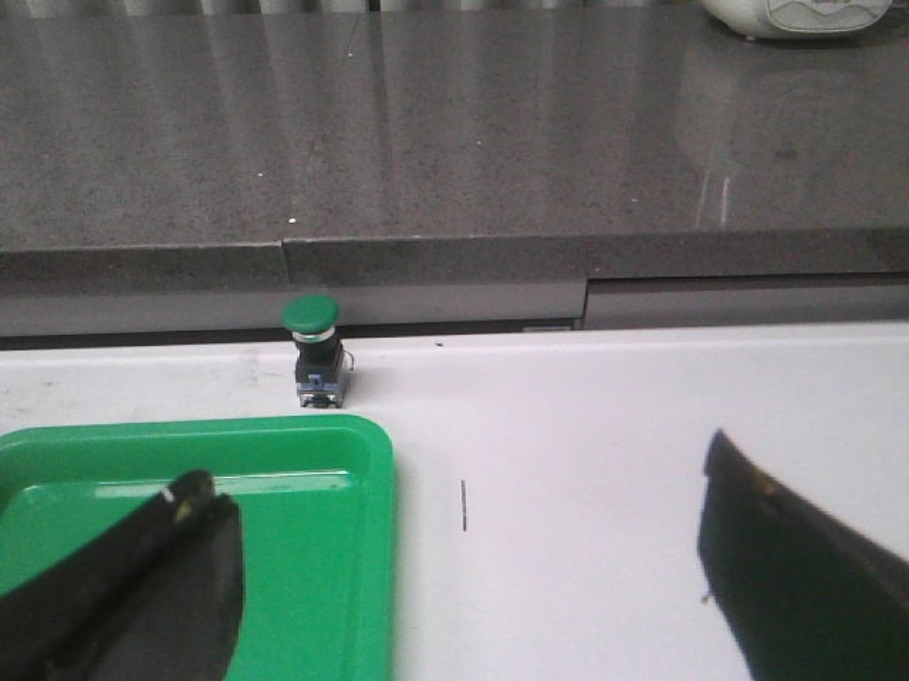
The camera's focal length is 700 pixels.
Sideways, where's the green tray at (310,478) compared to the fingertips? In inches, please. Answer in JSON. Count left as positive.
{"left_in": 3.7}
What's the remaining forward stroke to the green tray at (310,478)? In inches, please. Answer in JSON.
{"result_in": 11.3}
